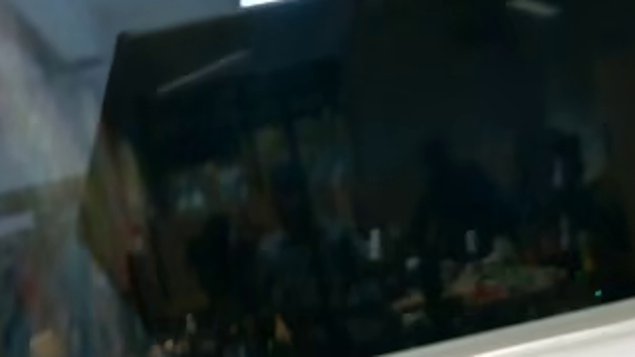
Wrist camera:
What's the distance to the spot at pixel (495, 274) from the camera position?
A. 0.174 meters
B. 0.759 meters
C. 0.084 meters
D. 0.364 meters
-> B.
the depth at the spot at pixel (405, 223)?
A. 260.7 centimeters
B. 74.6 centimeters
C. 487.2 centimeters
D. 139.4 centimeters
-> B.
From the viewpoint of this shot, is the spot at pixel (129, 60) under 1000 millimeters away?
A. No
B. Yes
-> B.
